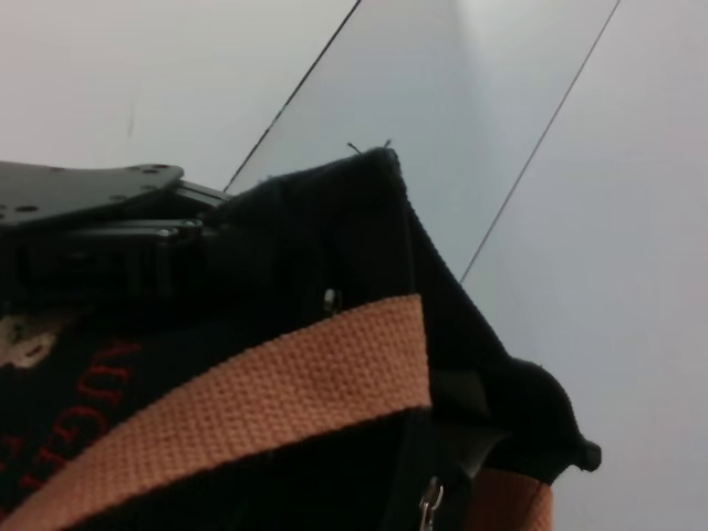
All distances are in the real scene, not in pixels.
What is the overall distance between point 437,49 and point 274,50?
0.23m

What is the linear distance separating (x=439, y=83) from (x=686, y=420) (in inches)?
20.02

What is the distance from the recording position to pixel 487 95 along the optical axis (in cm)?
81.4

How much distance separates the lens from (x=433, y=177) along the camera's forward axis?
2.556 feet

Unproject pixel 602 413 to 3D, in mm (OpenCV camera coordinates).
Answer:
(200, 122, 560)

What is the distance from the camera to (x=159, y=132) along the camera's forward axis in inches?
32.99

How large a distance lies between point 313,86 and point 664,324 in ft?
1.95

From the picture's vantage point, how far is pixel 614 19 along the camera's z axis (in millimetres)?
791

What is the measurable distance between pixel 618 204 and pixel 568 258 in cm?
7.4

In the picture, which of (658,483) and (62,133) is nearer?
(658,483)

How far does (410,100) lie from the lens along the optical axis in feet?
2.84

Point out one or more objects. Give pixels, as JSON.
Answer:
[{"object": "handle strap", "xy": [254, 387]}]

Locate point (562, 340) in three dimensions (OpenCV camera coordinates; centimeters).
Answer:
(18.2, 6.7, 60.9)

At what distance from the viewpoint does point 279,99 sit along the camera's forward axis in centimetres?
96.1

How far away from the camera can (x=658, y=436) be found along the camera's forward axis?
533mm

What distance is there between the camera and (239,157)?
3.068 feet

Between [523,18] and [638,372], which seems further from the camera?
[523,18]

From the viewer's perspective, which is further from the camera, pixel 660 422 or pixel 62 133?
pixel 62 133
